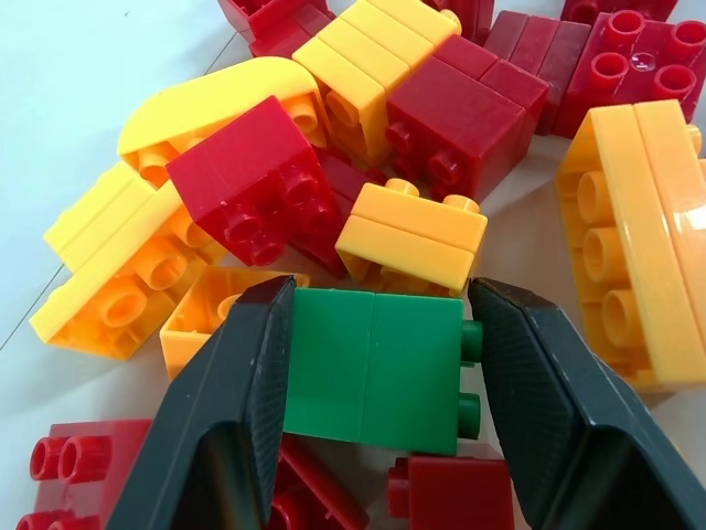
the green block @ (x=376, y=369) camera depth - 90 millimetres
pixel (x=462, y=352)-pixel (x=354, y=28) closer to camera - pixel (x=462, y=352)
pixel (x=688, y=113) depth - 110 millimetres
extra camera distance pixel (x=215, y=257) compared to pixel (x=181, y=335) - 22 millimetres
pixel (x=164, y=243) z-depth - 116 millimetres
